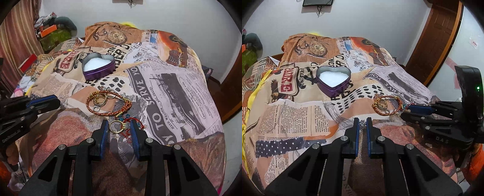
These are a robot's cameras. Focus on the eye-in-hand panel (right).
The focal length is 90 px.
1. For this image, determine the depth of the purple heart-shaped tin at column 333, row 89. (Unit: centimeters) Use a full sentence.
The distance between the lens and the purple heart-shaped tin at column 333, row 89 is 20.8 centimeters.
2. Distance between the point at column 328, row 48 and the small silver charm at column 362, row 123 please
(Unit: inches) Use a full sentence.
The distance from the point at column 328, row 48 to the small silver charm at column 362, row 123 is 22.5 inches.
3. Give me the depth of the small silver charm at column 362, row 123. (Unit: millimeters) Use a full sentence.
The range from the camera to the small silver charm at column 362, row 123 is 140 millimeters.
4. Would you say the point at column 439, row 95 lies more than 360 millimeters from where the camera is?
yes
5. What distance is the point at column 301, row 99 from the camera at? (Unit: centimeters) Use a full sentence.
In camera coordinates, the point at column 301, row 99 has a depth of 19.6 centimeters.
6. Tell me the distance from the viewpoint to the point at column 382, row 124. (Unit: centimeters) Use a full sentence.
From the lens, the point at column 382, row 124 is about 14.3 centimeters away.
